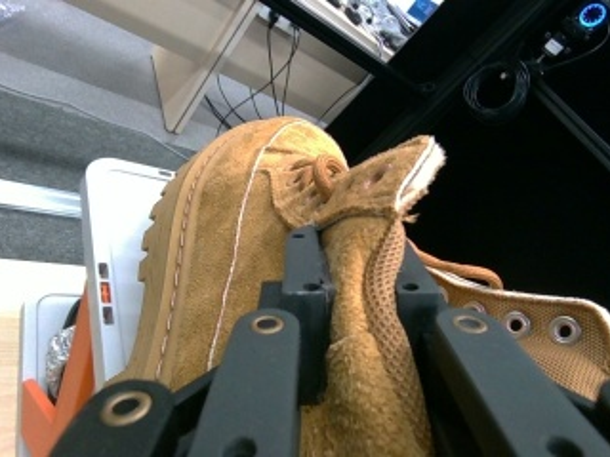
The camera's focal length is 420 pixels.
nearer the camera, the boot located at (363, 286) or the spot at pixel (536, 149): boot located at (363, 286)
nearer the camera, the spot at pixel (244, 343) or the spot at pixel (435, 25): spot at pixel (244, 343)
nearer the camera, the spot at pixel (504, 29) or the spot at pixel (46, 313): spot at pixel (46, 313)
